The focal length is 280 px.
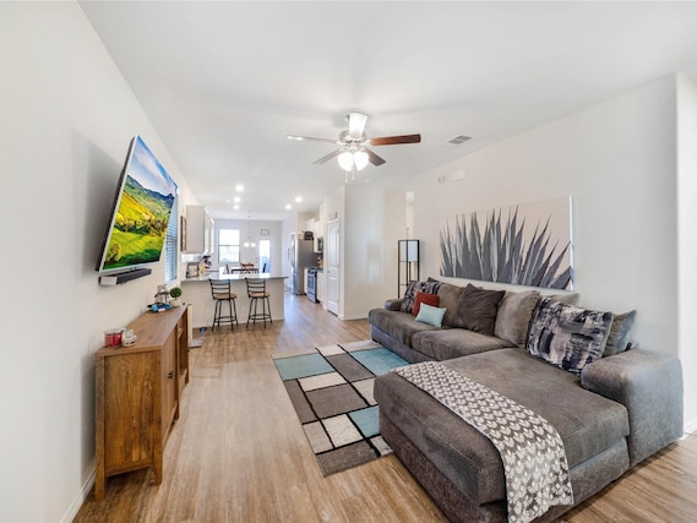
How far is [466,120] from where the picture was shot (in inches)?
120

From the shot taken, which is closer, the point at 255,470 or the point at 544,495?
the point at 544,495

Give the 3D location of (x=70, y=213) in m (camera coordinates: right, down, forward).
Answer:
(-1.52, -0.26, 1.51)

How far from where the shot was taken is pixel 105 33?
1.78 meters

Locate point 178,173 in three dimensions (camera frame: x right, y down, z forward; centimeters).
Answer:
(-289, -149, 470)

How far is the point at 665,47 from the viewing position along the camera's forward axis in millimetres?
1985

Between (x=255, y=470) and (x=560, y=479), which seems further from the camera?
(x=255, y=470)

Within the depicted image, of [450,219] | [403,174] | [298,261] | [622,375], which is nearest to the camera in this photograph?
[622,375]

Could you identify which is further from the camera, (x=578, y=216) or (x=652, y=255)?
(x=578, y=216)

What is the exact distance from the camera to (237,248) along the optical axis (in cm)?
1177

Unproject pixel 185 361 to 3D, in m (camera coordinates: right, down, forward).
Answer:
(-1.81, 1.11, 3.08)

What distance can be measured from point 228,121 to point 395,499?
11.7 feet

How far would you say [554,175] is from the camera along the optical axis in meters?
3.08

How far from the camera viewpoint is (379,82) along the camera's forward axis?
2.32 m

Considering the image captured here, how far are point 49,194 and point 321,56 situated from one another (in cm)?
183

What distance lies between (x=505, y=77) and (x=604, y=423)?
8.30ft

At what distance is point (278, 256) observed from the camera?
41.2ft

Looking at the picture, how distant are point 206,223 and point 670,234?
686 centimetres

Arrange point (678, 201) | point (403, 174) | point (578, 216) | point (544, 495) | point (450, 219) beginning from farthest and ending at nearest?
point (403, 174) → point (450, 219) → point (578, 216) → point (678, 201) → point (544, 495)

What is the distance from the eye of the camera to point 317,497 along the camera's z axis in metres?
1.67

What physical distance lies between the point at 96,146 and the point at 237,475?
2.33 metres

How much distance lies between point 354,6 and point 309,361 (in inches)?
141

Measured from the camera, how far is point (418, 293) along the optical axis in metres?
4.18
